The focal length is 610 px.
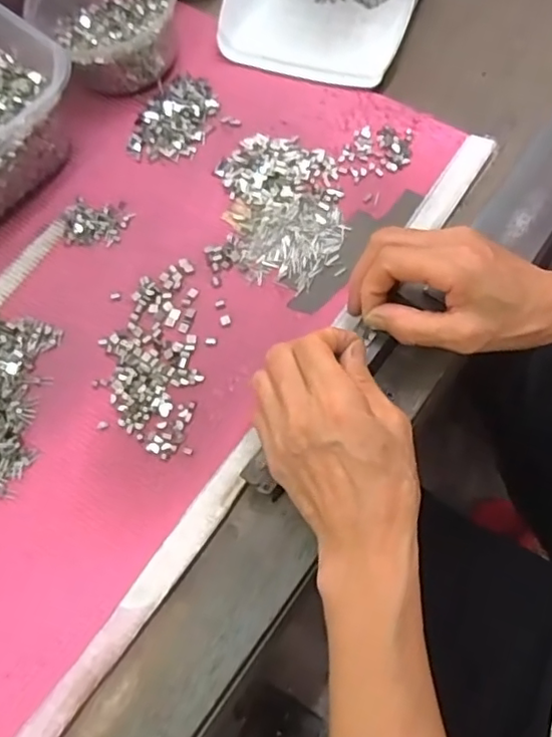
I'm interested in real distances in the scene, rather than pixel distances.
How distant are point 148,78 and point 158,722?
0.452 metres

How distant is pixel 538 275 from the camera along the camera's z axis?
331 mm

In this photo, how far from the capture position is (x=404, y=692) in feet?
0.930

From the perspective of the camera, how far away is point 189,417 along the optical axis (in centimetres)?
39.3

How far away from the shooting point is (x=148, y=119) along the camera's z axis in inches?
18.95

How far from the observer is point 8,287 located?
45.0 cm

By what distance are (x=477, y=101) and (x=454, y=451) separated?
68.9 cm

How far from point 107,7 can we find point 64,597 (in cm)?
45.9

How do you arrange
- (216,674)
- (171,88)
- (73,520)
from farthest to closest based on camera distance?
(171,88)
(73,520)
(216,674)

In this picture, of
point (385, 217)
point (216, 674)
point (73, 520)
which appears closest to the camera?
point (216, 674)

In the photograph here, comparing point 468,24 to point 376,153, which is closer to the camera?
point 376,153

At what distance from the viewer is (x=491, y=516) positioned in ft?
3.276

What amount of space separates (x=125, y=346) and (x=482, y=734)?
1.338ft

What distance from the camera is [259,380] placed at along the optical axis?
1.139 ft

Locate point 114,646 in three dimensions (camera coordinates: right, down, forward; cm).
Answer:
(-8.9, 15.5, 35.0)

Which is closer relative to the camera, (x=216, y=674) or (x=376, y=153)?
(x=216, y=674)

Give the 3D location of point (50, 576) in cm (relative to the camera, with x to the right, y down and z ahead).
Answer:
(-13.2, 12.3, 37.2)

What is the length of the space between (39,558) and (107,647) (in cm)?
6.9

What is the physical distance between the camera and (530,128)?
44.0 cm

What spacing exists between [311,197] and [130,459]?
0.723 feet

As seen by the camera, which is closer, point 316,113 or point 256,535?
point 256,535

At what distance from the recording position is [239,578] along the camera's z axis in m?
0.363

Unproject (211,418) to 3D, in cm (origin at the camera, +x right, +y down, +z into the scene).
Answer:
(-4.0, 3.1, 39.1)
